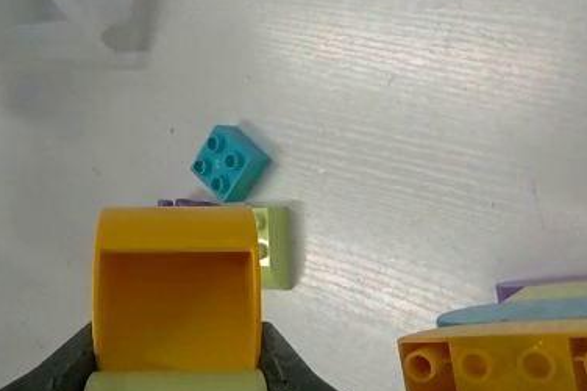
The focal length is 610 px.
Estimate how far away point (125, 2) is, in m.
0.382
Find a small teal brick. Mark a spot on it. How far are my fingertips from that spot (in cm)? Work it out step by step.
Where the fingertips would meet: pixel (181, 334), depth ≈ 14.9 cm
Small teal brick: pixel (231, 163), depth ≈ 33.8 cm
Ahead = object depth - fingertip depth = 33.8 - 14.9 = 18.9 cm
Right of the fingertips ≈ 2.1 cm
Down from the fingertips ≈ -7.1 cm
Total distance = sqrt(ahead^2 + right^2 + down^2) = sqrt(18.9^2 + 2.1^2 + (-7.1)^2) = 20.3 cm
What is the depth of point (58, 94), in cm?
45.0
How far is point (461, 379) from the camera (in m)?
0.177
